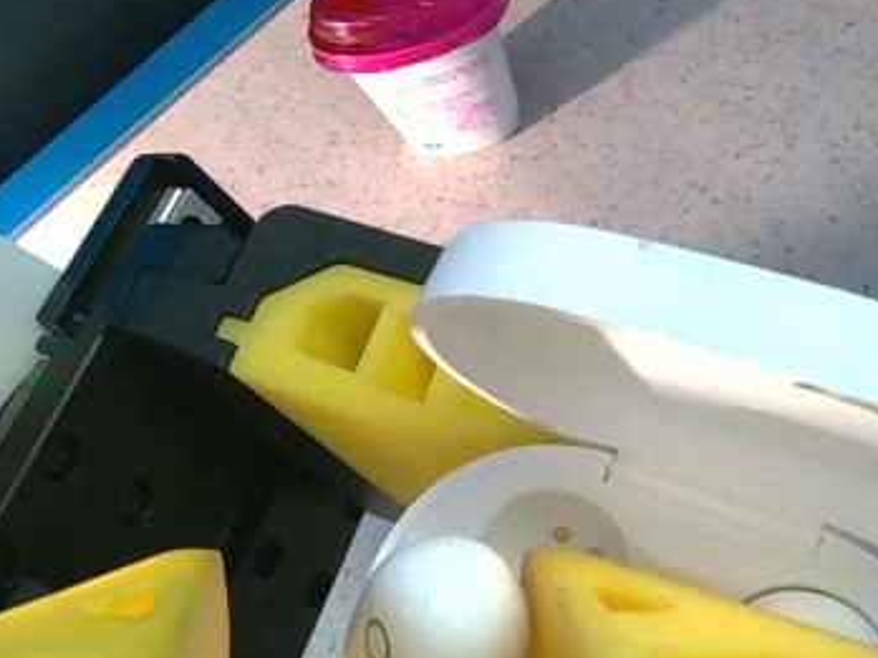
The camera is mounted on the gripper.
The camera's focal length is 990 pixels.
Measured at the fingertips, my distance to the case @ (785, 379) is 4 cm.
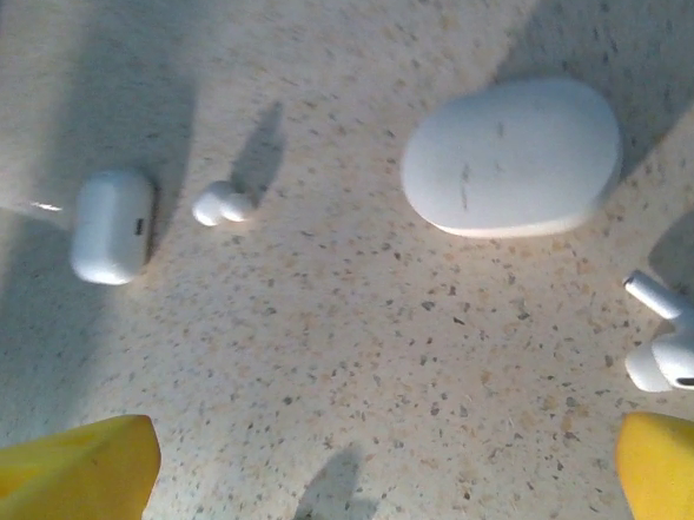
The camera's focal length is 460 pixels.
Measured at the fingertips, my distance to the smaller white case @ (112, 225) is 19 cm.
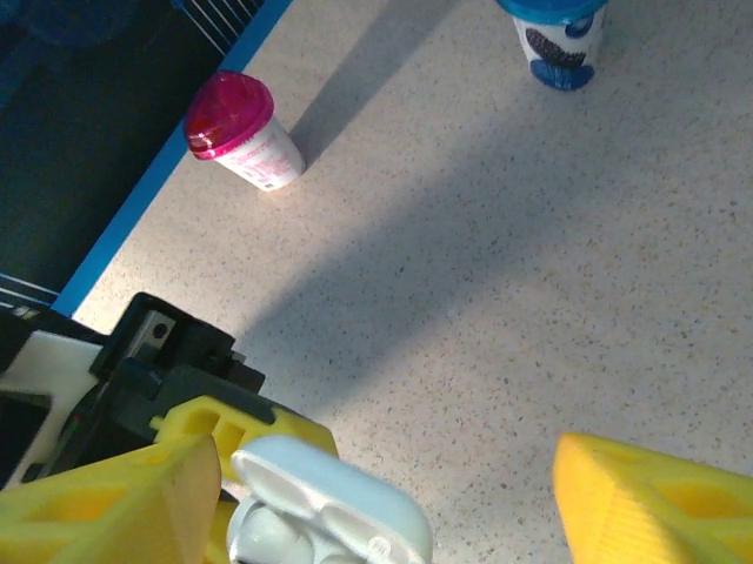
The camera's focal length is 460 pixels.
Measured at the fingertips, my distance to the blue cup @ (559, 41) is 38 cm.
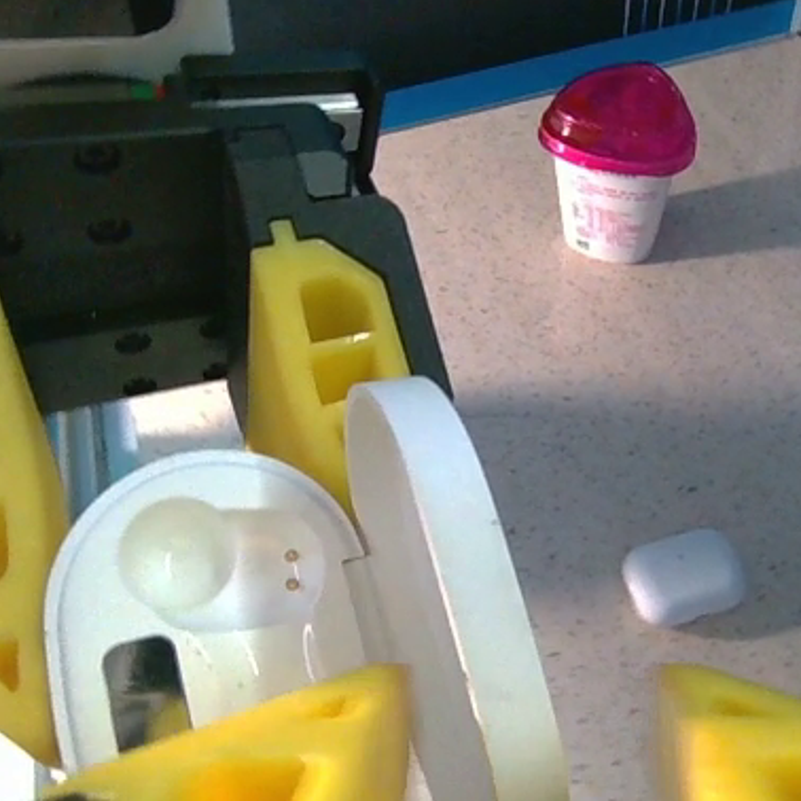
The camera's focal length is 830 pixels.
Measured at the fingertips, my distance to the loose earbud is 34 cm.
